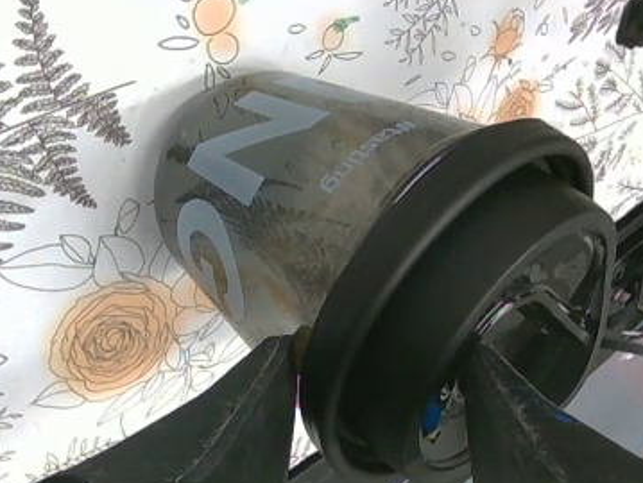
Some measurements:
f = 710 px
depth difference (the point at (x=6, y=50) farther than the point at (x=421, y=340)) ... 4.0 cm
camera-nearest of the point at (x=568, y=326) and the point at (x=145, y=140) ... the point at (x=568, y=326)
the point at (x=97, y=106) to the point at (x=122, y=371) straight line ... 8.5 cm
